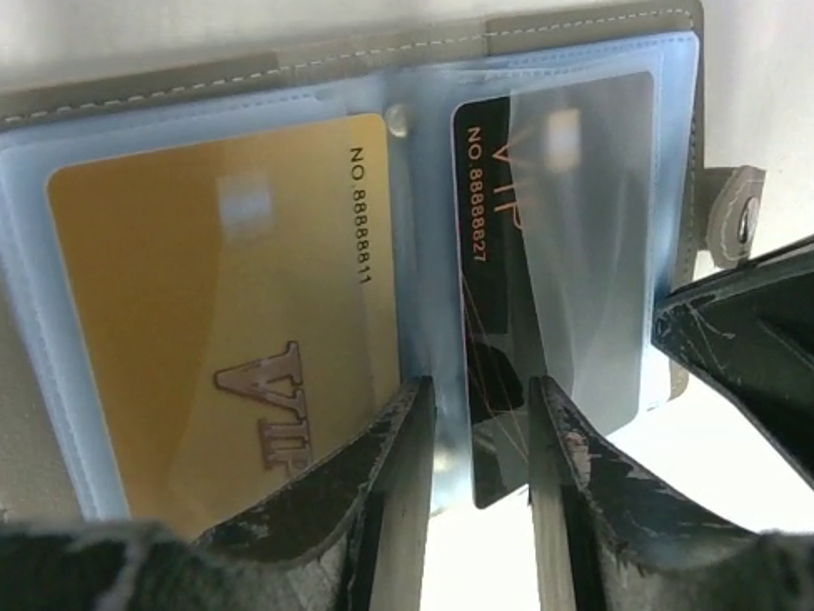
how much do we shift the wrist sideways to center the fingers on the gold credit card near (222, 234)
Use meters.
0.039m to the left, more or less.
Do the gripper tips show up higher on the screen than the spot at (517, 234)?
No.
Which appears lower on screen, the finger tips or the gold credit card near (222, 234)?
In the picture, the finger tips appear lower than the gold credit card near (222, 234).
